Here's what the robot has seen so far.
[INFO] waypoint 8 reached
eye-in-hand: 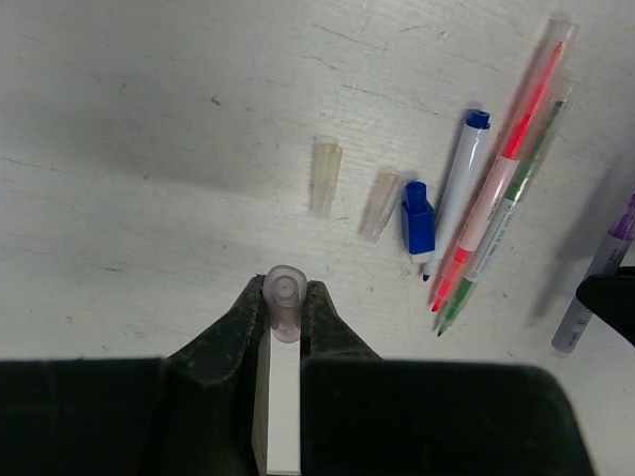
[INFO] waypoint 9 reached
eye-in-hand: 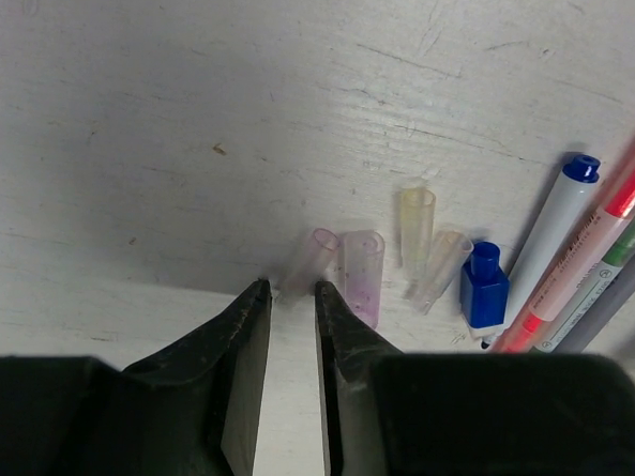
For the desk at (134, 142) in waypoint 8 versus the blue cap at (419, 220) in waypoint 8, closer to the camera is the desk.
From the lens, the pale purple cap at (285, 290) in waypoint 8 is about 12.8 centimetres away.
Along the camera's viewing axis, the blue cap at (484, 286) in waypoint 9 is 14.1 centimetres out.
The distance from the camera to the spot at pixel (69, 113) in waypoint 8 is 15.2 centimetres.
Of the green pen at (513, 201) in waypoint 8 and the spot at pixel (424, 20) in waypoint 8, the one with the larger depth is the green pen at (513, 201) in waypoint 8.
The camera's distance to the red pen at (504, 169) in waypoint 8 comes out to 18.2 centimetres.
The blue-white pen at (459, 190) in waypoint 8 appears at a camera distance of 18.6 centimetres.
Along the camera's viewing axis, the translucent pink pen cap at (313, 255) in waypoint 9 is 14.1 centimetres out.
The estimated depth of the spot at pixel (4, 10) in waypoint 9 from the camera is 9.0 centimetres.
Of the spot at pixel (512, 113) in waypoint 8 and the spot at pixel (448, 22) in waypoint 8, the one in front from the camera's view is the spot at pixel (448, 22) in waypoint 8.
